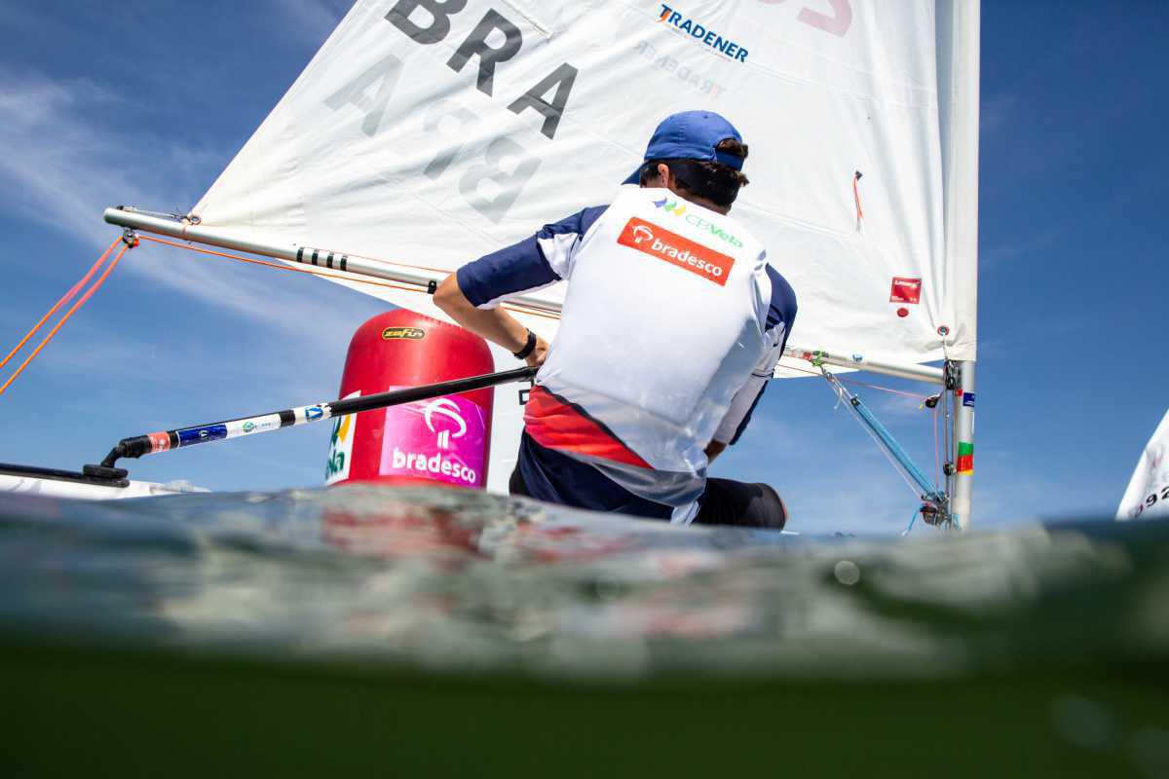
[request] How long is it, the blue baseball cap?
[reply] 0.27 meters
